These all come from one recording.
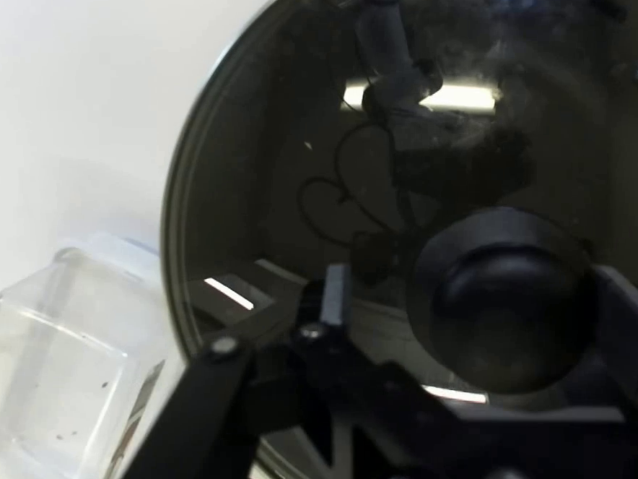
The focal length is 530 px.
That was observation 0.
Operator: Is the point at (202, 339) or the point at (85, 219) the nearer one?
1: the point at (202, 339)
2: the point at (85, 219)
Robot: 1: the point at (202, 339)
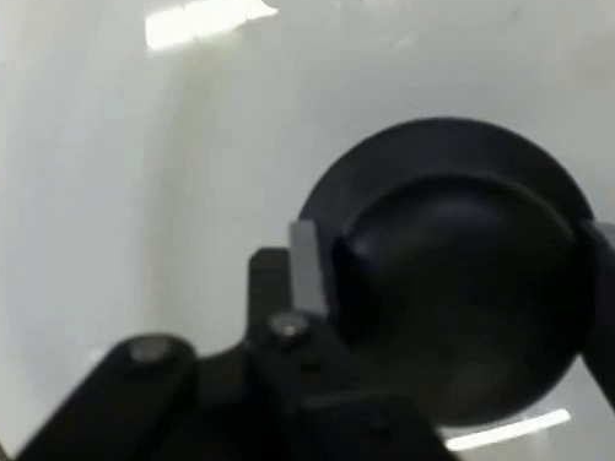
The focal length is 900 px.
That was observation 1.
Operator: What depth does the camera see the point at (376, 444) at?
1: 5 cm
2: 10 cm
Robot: 2: 10 cm
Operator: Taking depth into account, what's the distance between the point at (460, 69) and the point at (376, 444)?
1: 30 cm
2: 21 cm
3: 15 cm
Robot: 3: 15 cm
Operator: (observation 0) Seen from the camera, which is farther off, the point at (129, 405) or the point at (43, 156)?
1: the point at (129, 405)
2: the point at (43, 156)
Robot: 2: the point at (43, 156)
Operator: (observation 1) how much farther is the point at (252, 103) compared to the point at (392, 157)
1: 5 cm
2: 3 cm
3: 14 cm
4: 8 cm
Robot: 4: 8 cm
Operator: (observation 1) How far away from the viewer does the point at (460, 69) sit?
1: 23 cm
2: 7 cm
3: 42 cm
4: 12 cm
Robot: 1: 23 cm
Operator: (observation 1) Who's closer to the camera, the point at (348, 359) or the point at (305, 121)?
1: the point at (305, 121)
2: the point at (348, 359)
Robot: 2: the point at (348, 359)
